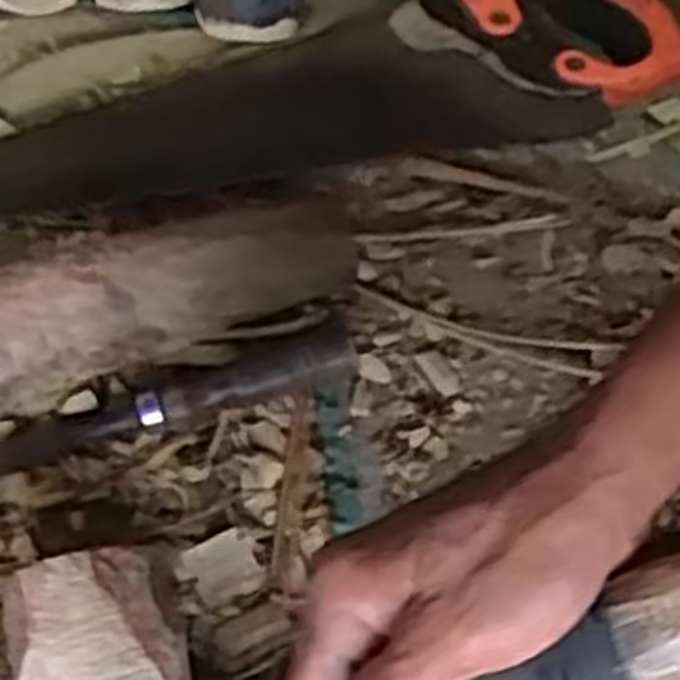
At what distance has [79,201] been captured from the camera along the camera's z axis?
67.4 cm

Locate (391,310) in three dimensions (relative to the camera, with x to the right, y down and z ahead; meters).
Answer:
(0.027, -0.015, 0.646)

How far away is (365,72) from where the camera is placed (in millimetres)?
699

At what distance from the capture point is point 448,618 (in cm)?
36.2

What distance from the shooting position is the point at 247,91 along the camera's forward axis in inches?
26.90

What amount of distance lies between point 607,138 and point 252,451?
0.901ft

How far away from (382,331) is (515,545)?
285mm

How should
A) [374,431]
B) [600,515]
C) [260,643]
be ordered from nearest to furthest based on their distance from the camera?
[600,515]
[260,643]
[374,431]

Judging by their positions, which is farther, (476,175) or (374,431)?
(476,175)

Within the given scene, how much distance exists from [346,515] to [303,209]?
0.490 feet

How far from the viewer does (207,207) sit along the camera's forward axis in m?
0.677

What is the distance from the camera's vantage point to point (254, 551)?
57.8cm

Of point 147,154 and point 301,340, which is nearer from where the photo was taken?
point 301,340

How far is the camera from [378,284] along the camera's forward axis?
65.3 centimetres

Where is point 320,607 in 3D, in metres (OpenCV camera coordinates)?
(-0.006, 0.085, 0.391)

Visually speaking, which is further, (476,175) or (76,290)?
(476,175)

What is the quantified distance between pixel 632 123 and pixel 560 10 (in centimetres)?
8.2

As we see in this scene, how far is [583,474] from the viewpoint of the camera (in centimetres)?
37.2

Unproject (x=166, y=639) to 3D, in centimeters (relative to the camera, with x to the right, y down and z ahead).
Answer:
(-7.0, 12.1, 50.3)

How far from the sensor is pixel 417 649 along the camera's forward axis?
1.202ft

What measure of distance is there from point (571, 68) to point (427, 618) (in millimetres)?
419

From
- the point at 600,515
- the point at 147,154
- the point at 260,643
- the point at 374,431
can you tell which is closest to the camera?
the point at 600,515

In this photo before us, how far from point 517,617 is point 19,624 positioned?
8.91 inches
